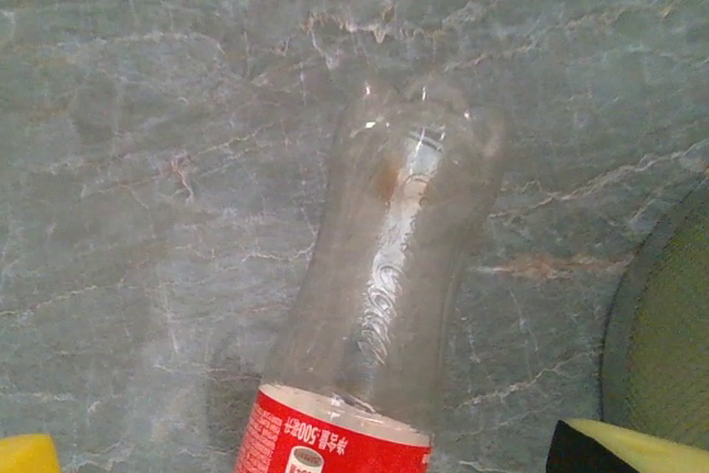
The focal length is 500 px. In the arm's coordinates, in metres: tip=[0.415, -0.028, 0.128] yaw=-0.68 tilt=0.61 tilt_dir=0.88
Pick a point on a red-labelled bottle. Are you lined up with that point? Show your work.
Red-labelled bottle: at (331, 467)
Going straight down, the gripper lands at: (303, 408)
Gap right in the picture ≈ 0.008 m
Gap up in the picture ≈ -0.016 m
Picture right, in the arm's axes = (cos(yaw), sin(yaw)) = (cos(-0.68), sin(-0.68)) = (0.778, -0.629)
Picture up, in the arm's axes = (-sin(yaw), cos(yaw)) = (0.629, 0.778)
Move = gap right * picture right + gap up * picture up = 0.008 * (0.778, -0.629) + (-0.016) * (0.629, 0.778) = (-0.004, -0.017) m
New position = tip + move = (0.415, -0.028) + (-0.004, -0.017) = (0.411, -0.045) m
Distance to move = sqrt((-0.004)^2 + (-0.017)^2) = 0.017 m
Lined up (within 0.02 m)? 0.017 < 0.02, so yes
